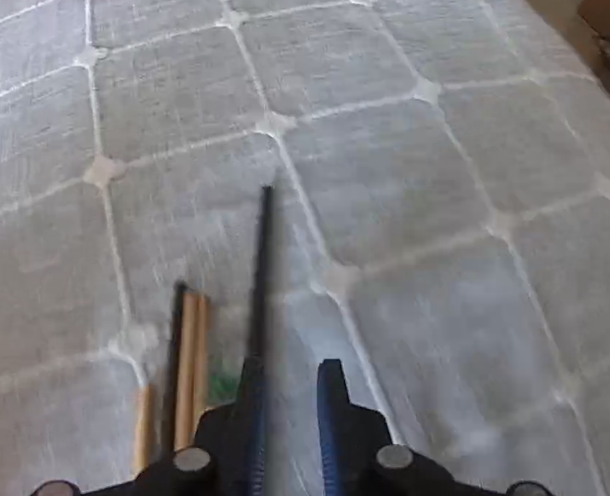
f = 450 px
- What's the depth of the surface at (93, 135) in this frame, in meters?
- around 0.168 m
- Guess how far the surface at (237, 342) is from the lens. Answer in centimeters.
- around 14.2 cm
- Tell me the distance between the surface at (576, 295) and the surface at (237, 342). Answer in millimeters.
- around 133 mm
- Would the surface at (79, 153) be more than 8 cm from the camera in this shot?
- yes
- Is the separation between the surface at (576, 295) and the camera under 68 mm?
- no
